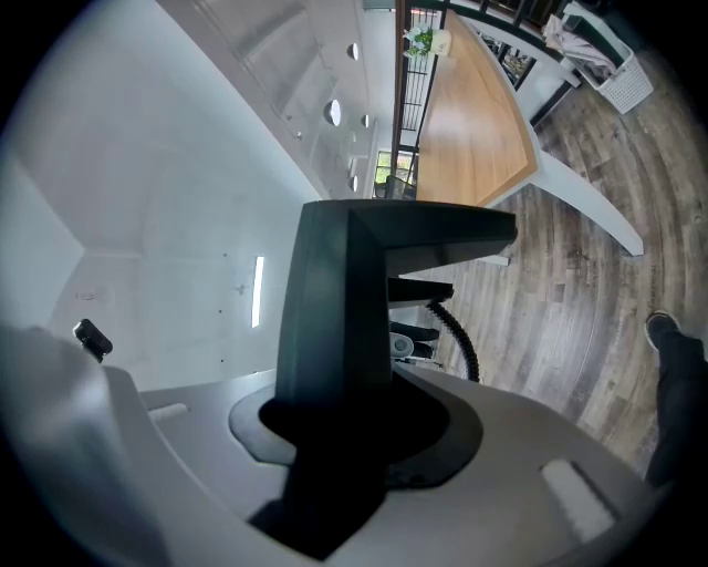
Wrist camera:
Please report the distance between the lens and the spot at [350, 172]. 16.3 ft.
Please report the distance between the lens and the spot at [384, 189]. 6.1 ft.
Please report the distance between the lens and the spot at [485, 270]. 4.1 ft.
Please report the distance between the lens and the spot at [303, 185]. 7.6 ft.
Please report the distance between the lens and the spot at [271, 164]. 5.8 ft.
